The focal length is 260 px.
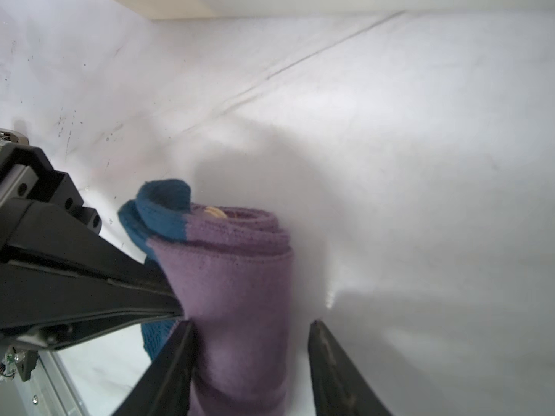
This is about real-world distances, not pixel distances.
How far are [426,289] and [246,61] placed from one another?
0.112 metres

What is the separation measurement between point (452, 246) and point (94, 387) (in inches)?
11.22

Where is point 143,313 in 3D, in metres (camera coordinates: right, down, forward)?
(-0.060, 0.044, 0.111)

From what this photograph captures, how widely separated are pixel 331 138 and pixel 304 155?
12mm

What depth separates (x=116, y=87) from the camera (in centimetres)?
17.0

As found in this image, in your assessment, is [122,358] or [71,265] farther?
[122,358]

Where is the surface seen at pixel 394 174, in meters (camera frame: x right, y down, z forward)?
(0.039, -0.011, 0.092)

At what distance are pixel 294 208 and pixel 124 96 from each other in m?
0.147

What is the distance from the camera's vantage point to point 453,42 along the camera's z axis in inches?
3.17

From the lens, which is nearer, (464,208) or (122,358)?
(464,208)

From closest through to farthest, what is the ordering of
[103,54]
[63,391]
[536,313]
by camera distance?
[536,313] < [103,54] < [63,391]

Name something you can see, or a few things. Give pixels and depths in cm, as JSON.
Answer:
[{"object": "roll", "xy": [233, 281], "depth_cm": 8.4}]

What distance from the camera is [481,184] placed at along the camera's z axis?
8.2 cm

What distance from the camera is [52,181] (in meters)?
0.121

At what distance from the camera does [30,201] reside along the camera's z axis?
0.095 metres

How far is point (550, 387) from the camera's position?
0.268ft

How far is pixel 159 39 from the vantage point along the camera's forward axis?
144 mm

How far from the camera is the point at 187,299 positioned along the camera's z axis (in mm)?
88
